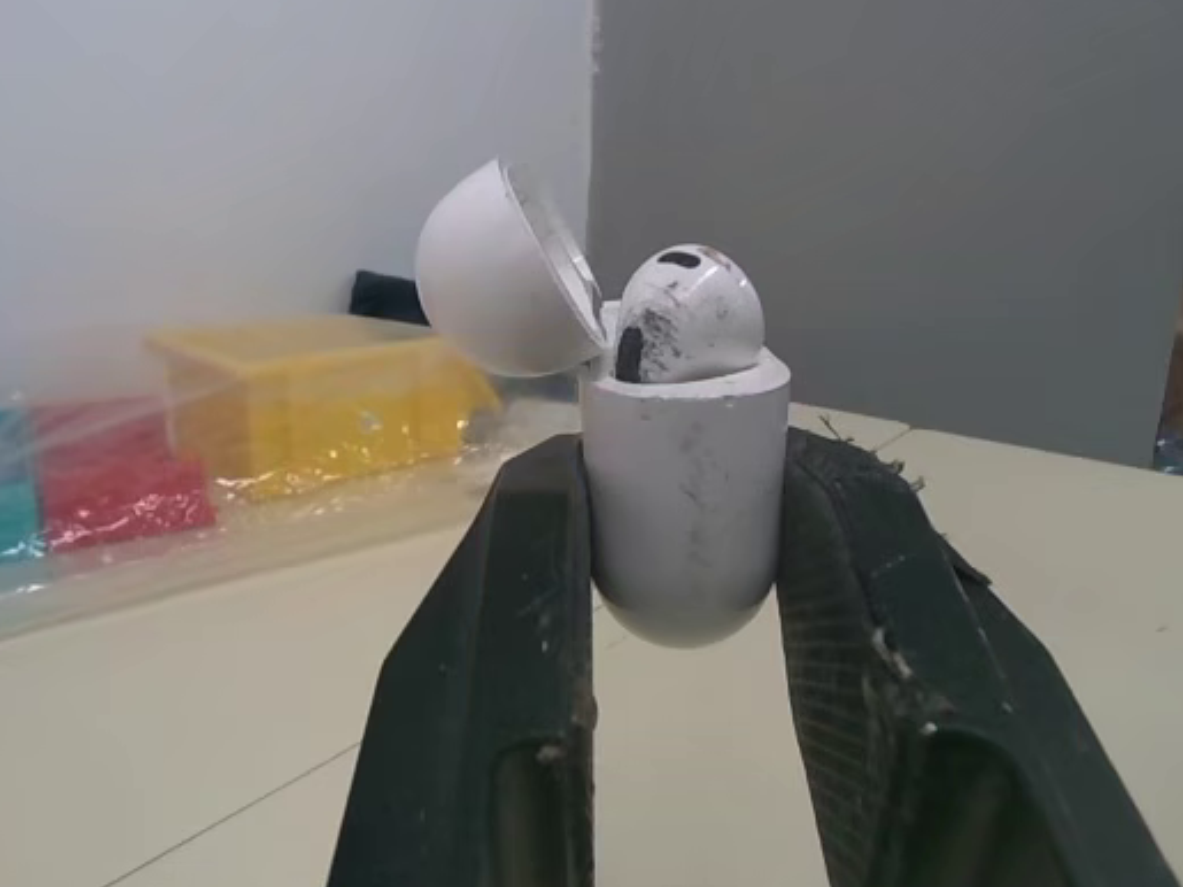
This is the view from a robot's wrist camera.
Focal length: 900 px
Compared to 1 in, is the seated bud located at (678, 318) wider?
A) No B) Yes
A) No
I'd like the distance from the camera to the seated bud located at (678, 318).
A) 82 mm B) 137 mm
A) 82 mm
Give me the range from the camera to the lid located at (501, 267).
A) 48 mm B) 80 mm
B) 80 mm
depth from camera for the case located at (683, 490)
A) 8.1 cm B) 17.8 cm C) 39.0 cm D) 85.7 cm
A) 8.1 cm
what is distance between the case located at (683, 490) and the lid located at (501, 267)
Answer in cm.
2.6 cm
